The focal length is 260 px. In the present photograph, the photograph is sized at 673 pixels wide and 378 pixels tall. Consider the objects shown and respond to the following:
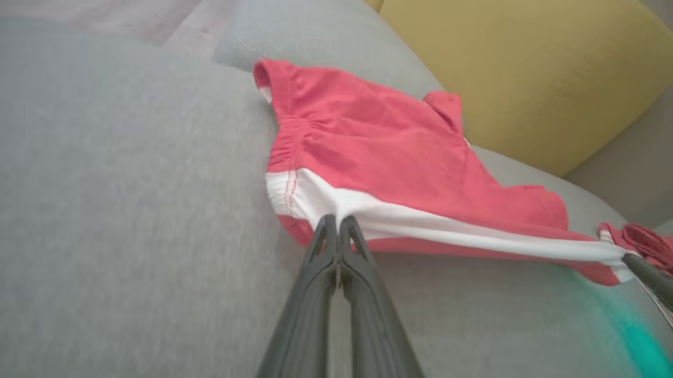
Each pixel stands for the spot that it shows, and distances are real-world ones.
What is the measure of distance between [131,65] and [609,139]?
0.925 metres

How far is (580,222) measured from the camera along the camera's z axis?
330 mm

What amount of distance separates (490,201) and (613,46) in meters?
0.509

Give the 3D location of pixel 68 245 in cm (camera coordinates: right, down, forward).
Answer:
(-11.8, 2.0, 10.7)

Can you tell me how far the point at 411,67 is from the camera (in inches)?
24.56

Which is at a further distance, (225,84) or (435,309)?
(225,84)

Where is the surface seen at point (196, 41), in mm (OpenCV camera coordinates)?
(-590, -672, 1062)

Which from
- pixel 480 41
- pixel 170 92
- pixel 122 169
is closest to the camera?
pixel 122 169

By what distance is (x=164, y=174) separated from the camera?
0.149 meters

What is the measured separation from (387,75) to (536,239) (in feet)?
1.513

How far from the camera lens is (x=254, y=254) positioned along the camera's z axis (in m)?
0.136

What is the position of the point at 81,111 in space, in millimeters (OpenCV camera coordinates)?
(-166, -58, 159)

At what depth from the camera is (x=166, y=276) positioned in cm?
11.4

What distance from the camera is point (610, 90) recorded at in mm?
479

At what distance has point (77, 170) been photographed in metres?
0.131

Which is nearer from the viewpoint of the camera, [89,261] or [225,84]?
[89,261]

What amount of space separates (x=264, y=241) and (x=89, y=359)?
82 mm

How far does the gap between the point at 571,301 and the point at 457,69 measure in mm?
697

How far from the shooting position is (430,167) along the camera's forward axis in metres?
0.219

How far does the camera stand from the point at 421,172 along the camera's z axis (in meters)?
0.204

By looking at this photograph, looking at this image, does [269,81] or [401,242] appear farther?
[269,81]

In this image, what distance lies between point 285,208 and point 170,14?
4.993ft

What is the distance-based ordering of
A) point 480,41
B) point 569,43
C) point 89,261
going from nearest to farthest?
point 89,261, point 569,43, point 480,41
